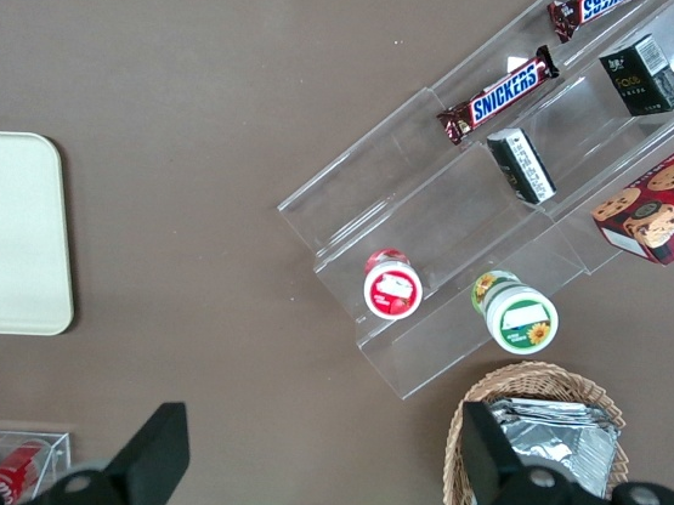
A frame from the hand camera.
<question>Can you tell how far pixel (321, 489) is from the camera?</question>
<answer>~68.5 centimeters.</answer>
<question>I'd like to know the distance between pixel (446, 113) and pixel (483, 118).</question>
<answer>~4.6 centimeters.</answer>
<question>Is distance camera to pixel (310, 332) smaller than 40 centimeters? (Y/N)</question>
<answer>N.</answer>
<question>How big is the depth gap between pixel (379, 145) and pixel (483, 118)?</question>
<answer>~8.8 centimeters.</answer>
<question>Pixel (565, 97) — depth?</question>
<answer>~55.2 centimeters.</answer>
